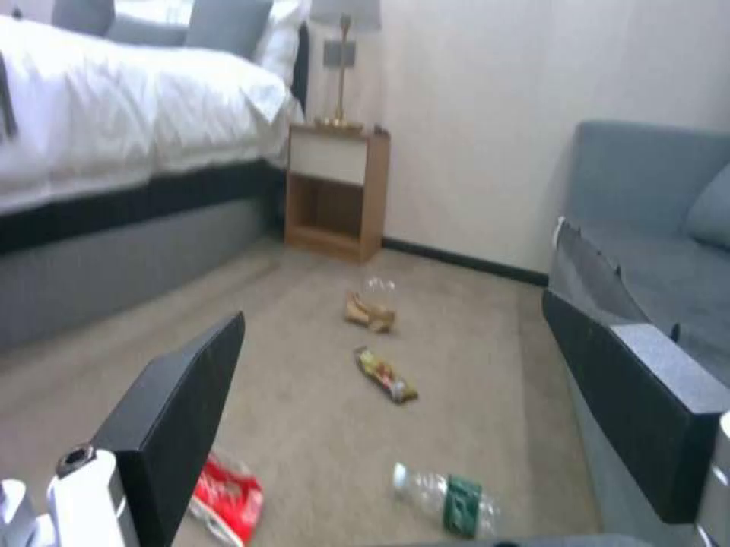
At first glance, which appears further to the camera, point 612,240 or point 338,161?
point 338,161

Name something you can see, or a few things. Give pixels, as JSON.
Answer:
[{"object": "clear bottle", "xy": [445, 497]}]

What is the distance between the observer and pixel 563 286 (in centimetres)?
113.1

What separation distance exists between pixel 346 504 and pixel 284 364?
396 millimetres

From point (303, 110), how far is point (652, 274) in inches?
65.08

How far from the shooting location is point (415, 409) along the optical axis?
0.875m

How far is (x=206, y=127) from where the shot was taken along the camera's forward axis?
1236 millimetres

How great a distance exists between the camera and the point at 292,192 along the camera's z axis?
177.3 cm

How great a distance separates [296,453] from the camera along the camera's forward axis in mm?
712

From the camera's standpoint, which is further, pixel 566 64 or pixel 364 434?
pixel 566 64

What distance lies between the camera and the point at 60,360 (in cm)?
86.3

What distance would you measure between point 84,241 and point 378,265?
3.654ft

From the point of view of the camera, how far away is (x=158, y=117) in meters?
1.059

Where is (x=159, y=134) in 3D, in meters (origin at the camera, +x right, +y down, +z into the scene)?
(-0.588, -0.291, 1.063)

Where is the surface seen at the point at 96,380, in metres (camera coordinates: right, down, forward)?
(-0.592, 0.184, 0.818)

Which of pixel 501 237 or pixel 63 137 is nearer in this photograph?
pixel 63 137

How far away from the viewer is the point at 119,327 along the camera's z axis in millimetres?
1015

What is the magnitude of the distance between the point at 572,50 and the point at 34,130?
1.809m
